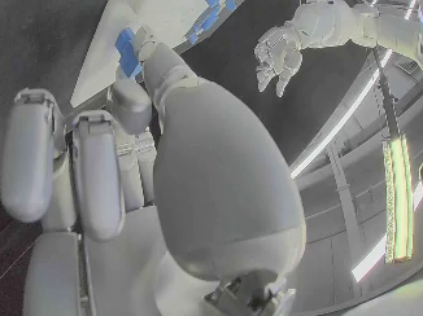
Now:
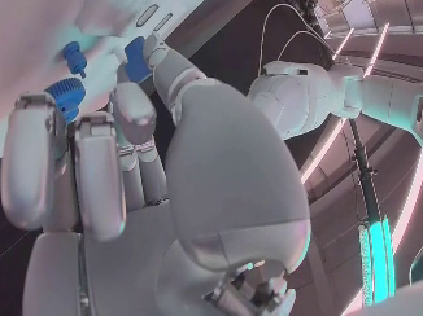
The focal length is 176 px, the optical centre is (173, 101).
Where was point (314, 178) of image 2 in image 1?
[349, 128]
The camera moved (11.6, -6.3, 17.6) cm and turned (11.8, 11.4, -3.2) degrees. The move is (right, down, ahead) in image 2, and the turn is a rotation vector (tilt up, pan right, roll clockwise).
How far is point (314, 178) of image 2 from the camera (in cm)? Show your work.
Match in image 1: (349, 128)
Lens distortion: too large to triangulate
Depth by eye ~ 265.9 cm
